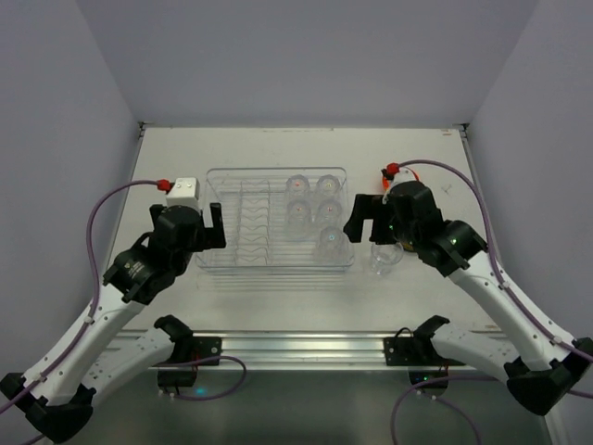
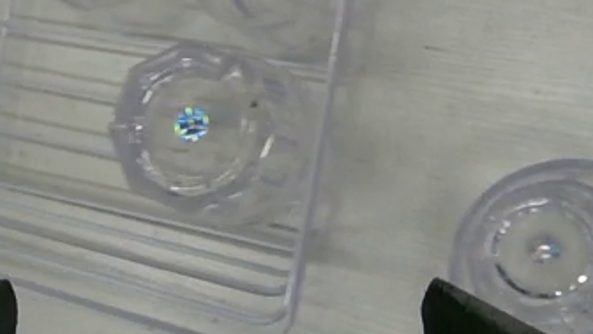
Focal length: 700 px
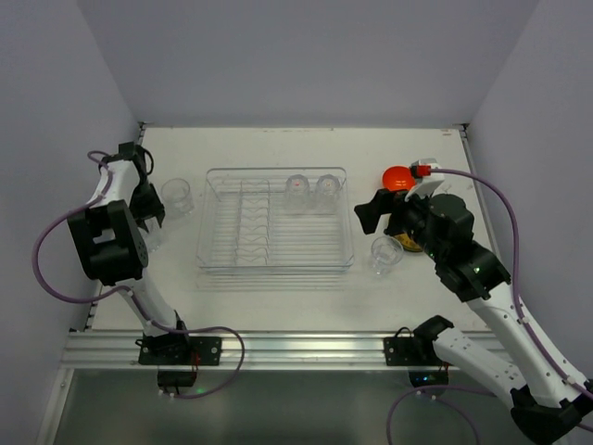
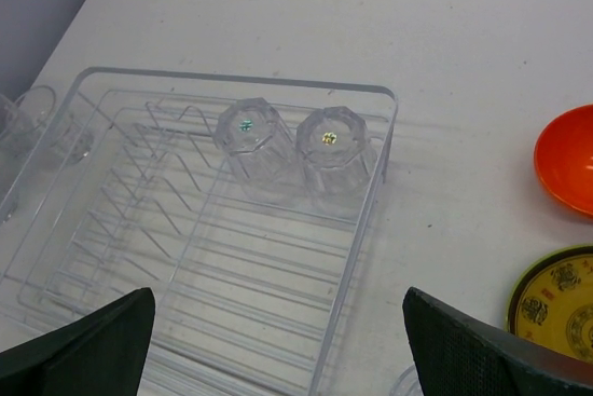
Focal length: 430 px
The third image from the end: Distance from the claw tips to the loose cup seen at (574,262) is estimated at 242 mm.
